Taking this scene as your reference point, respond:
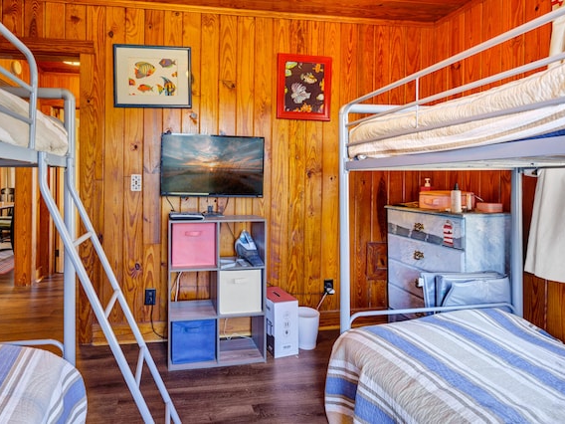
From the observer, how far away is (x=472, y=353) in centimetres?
156

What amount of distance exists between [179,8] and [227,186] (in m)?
1.27

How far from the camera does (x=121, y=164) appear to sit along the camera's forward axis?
118 inches

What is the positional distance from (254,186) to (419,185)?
133 cm

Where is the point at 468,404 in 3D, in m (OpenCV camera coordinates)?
(0.51, 0.53, 1.21)

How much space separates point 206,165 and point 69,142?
136 centimetres

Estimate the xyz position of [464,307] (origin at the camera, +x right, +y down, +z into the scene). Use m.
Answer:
(0.92, 0.48, 2.22)

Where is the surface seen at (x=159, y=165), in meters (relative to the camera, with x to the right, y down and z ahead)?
(-0.86, -0.32, 3.03)

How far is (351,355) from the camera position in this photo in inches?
68.1

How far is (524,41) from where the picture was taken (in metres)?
2.53

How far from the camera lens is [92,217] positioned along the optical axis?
2965 millimetres

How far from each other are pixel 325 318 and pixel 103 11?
268 centimetres

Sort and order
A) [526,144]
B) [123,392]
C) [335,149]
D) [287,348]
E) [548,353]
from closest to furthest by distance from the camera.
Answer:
[526,144], [548,353], [123,392], [287,348], [335,149]

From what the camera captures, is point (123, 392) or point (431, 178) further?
point (431, 178)

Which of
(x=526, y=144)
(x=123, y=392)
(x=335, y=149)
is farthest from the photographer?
(x=335, y=149)

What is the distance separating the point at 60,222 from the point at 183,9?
7.02 feet

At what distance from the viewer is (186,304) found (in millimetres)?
2958

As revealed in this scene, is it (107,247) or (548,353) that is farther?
(107,247)

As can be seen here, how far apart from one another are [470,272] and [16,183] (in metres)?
4.42

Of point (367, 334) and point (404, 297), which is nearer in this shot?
point (367, 334)

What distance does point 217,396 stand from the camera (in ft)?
7.43

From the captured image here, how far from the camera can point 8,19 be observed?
282 centimetres

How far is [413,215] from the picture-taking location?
2.91 m
